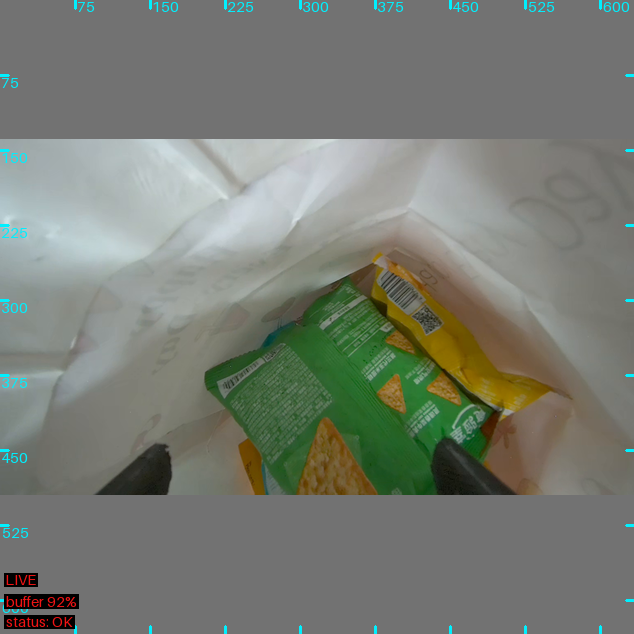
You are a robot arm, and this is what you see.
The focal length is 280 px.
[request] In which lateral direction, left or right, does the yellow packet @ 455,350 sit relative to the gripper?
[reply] right
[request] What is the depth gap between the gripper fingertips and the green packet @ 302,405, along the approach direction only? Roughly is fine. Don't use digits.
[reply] five centimetres
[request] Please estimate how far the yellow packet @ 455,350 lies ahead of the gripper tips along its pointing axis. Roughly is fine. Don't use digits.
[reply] seven centimetres
